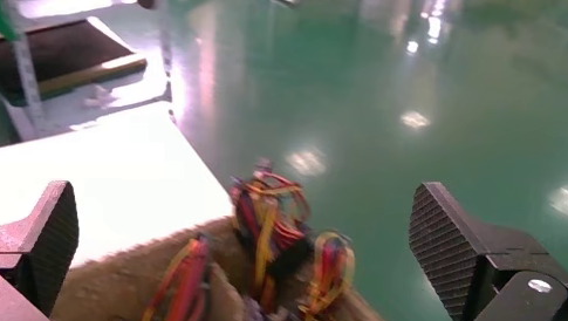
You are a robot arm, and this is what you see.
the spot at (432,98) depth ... 2662 mm
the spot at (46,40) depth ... 1883 mm
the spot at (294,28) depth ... 3317 mm
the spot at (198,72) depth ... 2747 mm
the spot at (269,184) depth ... 503 mm
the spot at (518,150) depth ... 2343 mm
